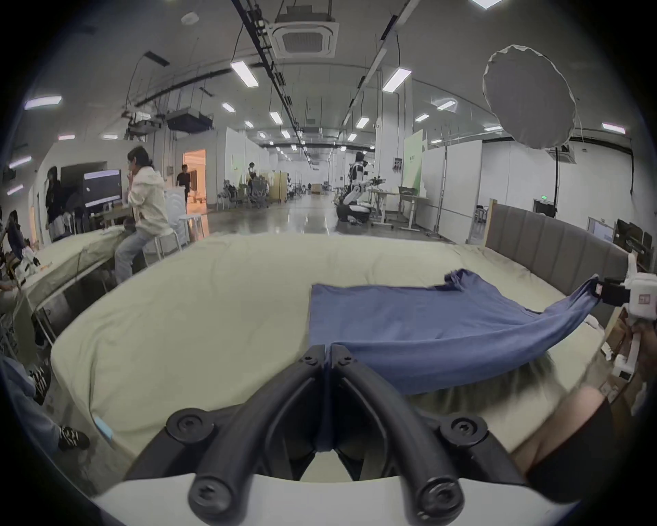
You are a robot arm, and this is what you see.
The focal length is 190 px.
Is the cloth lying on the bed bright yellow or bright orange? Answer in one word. Blue
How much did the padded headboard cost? I can't tell the headboard's price from a photo.
Determine the additional camera distance of the spot at (275, 177) over the spot at (439, 236). (Unit: cm) No need to be exact. Format: JSON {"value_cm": 369}
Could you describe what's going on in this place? A black gripper is at the edge of a bed with a pale cover, where a piece of blue fabric is spread out and held at its right end by another gripping device. Around it is a large, bright indoor space with white walls, strip lights and a shiny floor. Several people are sitting or standing in the background.
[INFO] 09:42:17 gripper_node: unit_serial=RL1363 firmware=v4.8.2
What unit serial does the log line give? The log line gives the unit serial as RL1363.
